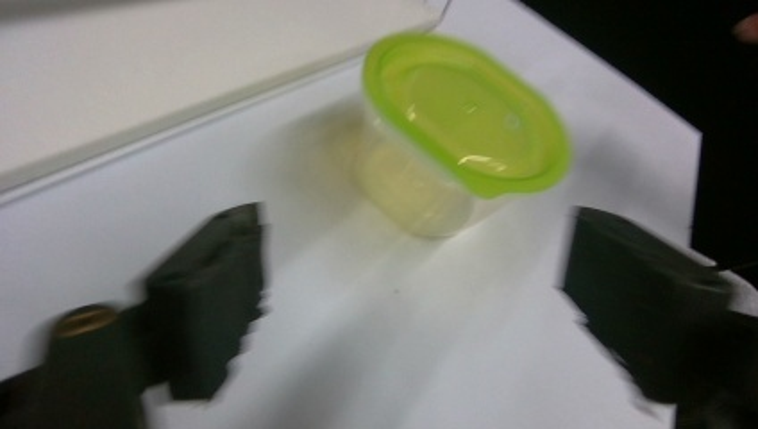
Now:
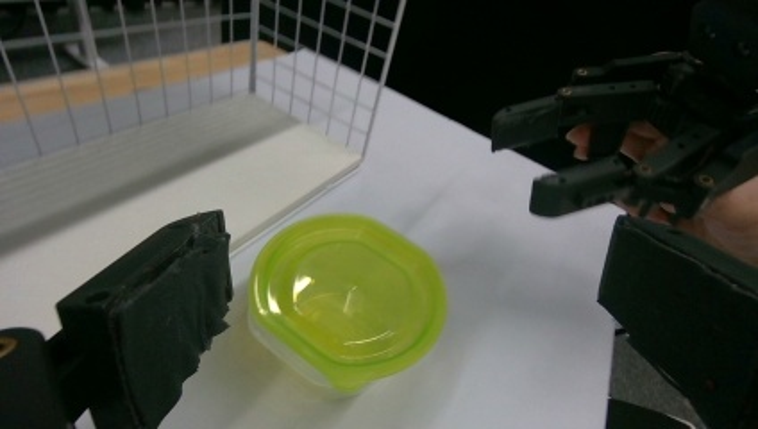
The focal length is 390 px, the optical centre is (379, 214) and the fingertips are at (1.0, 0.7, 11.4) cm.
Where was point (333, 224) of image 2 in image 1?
[442, 46]
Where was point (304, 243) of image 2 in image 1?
[414, 57]
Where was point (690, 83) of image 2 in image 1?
out of view
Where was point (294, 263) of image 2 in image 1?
[404, 74]
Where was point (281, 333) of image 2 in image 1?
[403, 126]
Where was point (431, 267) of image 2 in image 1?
[548, 111]
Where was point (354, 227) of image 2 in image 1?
[465, 56]
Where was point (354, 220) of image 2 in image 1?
[466, 49]
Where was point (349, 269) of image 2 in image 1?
[462, 94]
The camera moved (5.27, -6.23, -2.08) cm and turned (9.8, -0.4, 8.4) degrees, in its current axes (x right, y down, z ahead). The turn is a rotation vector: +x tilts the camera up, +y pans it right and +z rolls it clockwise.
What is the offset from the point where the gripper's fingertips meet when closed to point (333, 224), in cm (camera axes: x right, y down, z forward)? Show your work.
In image 1: (442, 46)
Lens distortion: small
Corrected for the turn = (442, 46) rotated by (-9.8, 0.4, -8.4) degrees = (422, 113)
Disparity in y = 113 - 224 = -111 px
Pixels from centre = 113 - 214 = -101 px
Depth = (focal length · move down - pixels from centre · move ahead) / disparity = (390 · (-6.23) - (-101) · (-2.08)) / (-111) = (-2429.7 - 210.08) / (-111) = -2639.78 / (-111) = 23.8 cm
Right of the camera = (x - centre x) · depth / focal length = (333 - 379) · 23.8 / 390 = -2.8 cm
Down from the camera = (y - centre y) · depth / focal length = (224 - 214) · 23.8 / 390 = 0.6 cm
Offset = (right, down, depth) - fingertips = (-2.8, 0.6, 23.8) - (1.0, 0.7, 11.4) = (-3.8, -0.1, 12.4) cm
Between the fingers? no
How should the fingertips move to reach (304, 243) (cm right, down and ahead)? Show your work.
In image 1: (414, 57)
Lens distortion: small
Corrected for the turn = (414, 57) rotated by (-9.8, 0.4, -8.4) degrees = (397, 127)
Disparity in y = 127 - 243 = -116 px
Pixels from centre = 127 - 214 = -87 px
Depth = (focal length · move down - pixels from centre · move ahead) / disparity = (390 · (-6.23) - (-87) · (-2.08)) / (-116) = (-2429.7 - 180.96) / (-116) = -2610.66 / (-116) = 22.5 cm
Right of the camera = (x - centre x) · depth / focal length = (304 - 379) · 22.5 / 390 = -4.3 cm
Down from the camera = (y - centre y) · depth / focal length = (243 - 214) · 22.5 / 390 = 1.7 cm
Offset = (right, down, depth) - fingertips = (-4.3, 1.7, 22.5) - (1.0, 0.7, 11.4) = (-5.3, 1.0, 11.1) cm
Between the fingers? no
